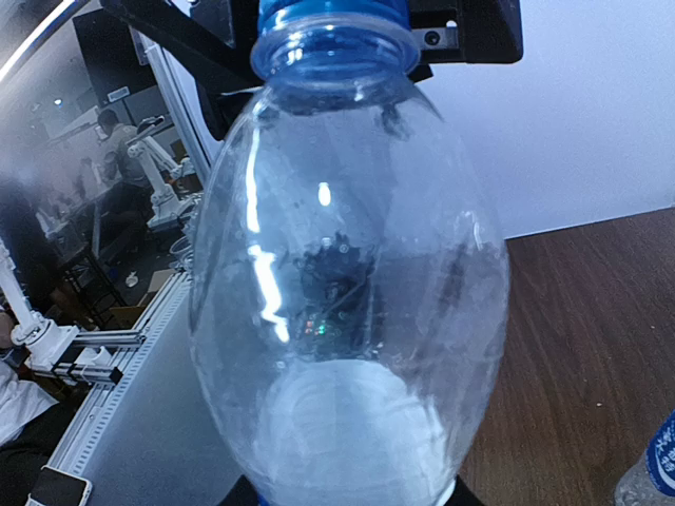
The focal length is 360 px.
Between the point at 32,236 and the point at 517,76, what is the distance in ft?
9.479

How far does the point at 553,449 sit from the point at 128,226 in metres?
3.732

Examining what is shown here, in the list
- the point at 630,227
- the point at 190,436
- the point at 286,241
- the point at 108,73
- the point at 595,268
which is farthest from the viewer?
the point at 108,73

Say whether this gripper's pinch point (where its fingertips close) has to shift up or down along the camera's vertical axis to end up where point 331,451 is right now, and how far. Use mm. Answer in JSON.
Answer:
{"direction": "up", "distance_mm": 22}

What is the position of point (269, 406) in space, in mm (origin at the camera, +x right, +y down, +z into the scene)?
(-12, 26, 54)

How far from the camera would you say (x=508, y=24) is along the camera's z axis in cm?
7.5

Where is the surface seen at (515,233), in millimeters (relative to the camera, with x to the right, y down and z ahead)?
(345, -35, 661)

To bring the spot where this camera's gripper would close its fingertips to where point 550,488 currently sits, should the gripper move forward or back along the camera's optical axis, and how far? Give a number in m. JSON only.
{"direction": "forward", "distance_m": 0.167}

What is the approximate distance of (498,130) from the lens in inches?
22.07

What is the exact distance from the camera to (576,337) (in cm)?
39.5

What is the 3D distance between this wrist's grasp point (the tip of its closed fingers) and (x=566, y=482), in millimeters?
329

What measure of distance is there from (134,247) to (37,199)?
1173 mm

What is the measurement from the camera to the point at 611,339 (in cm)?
36.8

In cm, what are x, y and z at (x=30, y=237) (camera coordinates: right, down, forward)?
(-222.6, -9.3, 187.2)

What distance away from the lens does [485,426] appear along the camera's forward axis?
1.141ft

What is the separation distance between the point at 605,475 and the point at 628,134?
600 millimetres

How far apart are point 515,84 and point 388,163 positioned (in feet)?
1.973

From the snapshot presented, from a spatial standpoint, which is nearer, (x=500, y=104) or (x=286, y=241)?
(x=286, y=241)

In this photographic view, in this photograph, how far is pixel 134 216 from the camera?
3.150 m

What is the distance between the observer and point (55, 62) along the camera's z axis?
7.986ft

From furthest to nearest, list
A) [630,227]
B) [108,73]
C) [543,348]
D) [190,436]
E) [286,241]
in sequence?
[108,73] → [630,227] → [190,436] → [543,348] → [286,241]

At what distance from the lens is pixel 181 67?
568 mm

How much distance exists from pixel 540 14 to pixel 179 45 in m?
0.610

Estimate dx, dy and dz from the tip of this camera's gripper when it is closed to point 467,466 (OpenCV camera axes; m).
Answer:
(0.130, 0.173, 0.223)

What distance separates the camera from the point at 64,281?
209.0 centimetres

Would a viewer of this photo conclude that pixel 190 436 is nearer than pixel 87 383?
Yes

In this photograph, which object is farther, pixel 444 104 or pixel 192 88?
pixel 192 88
